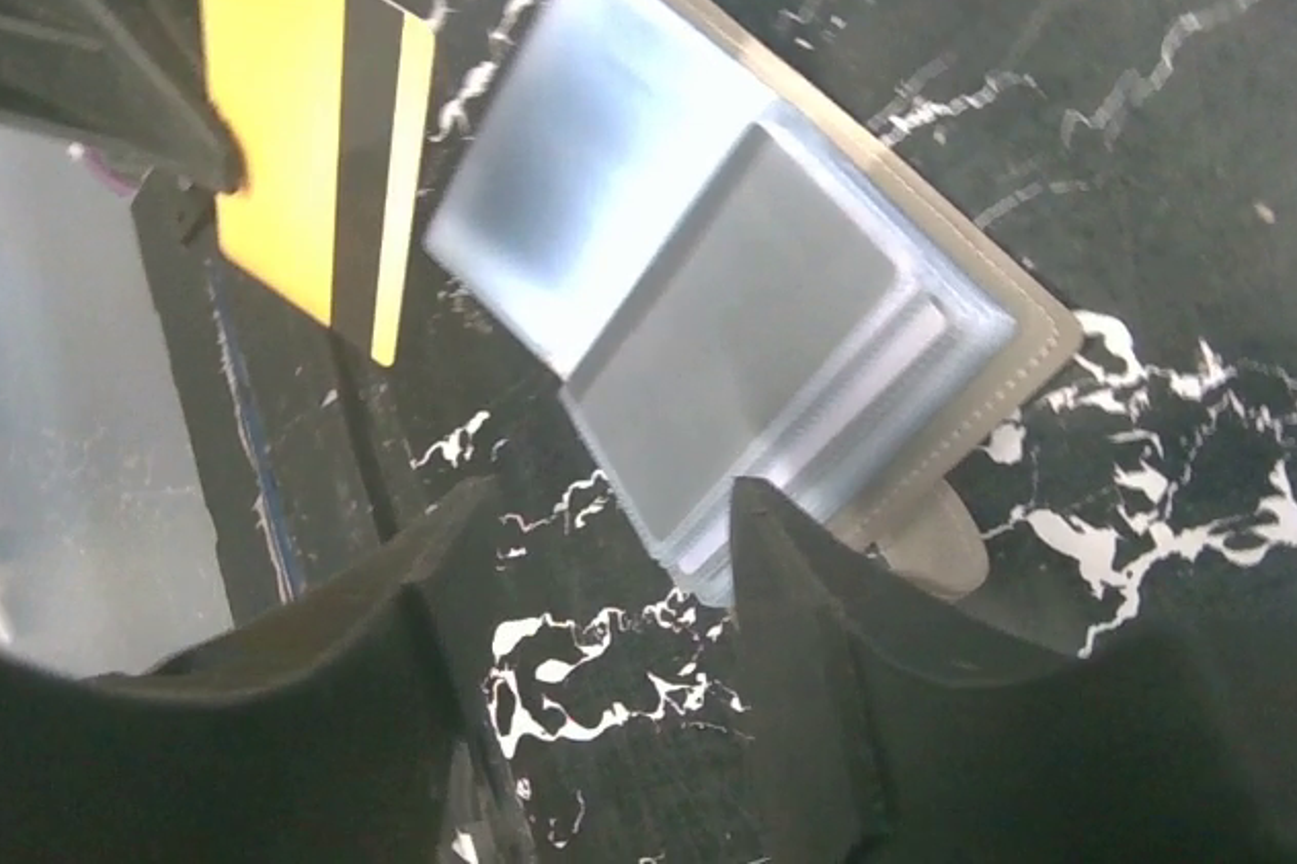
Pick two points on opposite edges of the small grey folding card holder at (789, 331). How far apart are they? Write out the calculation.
Actual size ≈ 15.5 cm
Edge pixels: (487, 116), (971, 525)
Size in the image = √((971 − 487)² + (525 − 116)²) = 634 px
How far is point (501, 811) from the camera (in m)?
0.285
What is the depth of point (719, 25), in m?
0.208
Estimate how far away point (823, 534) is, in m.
0.111
